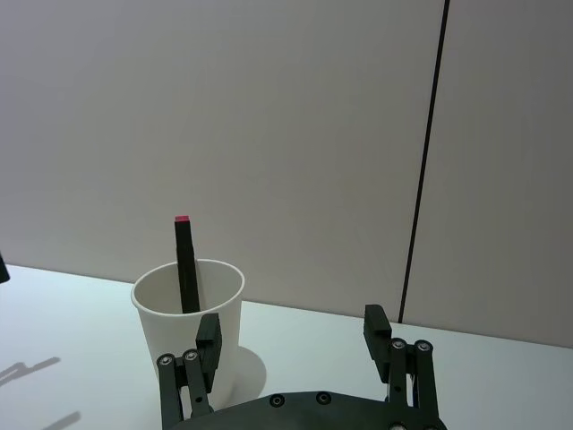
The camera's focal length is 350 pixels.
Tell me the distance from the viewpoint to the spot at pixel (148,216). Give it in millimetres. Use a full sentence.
From where the picture was taken, the spot at pixel (148,216) is about 462 mm away.
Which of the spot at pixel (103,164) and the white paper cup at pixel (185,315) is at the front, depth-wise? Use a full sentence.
The spot at pixel (103,164) and the white paper cup at pixel (185,315) differ in depth, and the closer of them is the white paper cup at pixel (185,315).
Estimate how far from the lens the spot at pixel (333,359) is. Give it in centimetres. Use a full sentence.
In this image, the depth of the spot at pixel (333,359) is roughly 37 cm.
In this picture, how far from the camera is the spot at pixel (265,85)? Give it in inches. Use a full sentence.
Looking through the camera, the spot at pixel (265,85) is about 15 in away.
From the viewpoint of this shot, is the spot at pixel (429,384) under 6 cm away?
No.
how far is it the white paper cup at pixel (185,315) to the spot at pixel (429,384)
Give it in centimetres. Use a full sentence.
In the real scene, the white paper cup at pixel (185,315) and the spot at pixel (429,384) are separated by 17 cm, point to point.
